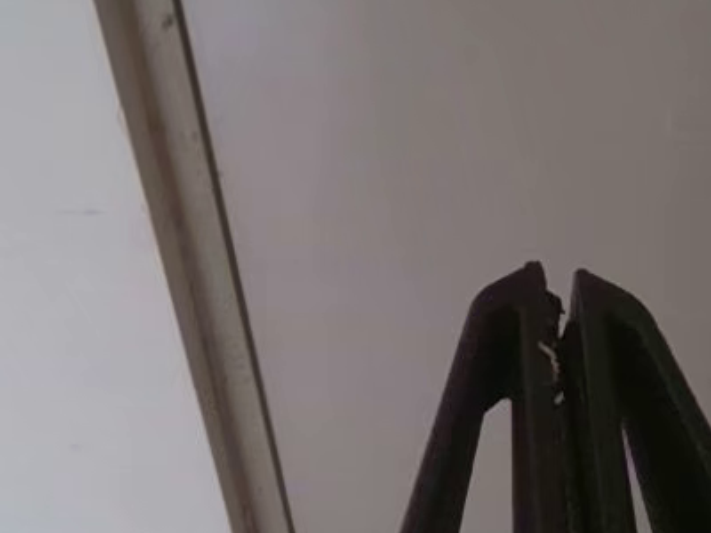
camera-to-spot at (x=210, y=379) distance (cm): 78
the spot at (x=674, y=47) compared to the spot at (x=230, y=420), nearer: spot at (x=674, y=47)
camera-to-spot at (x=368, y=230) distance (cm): 71
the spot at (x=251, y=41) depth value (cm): 64
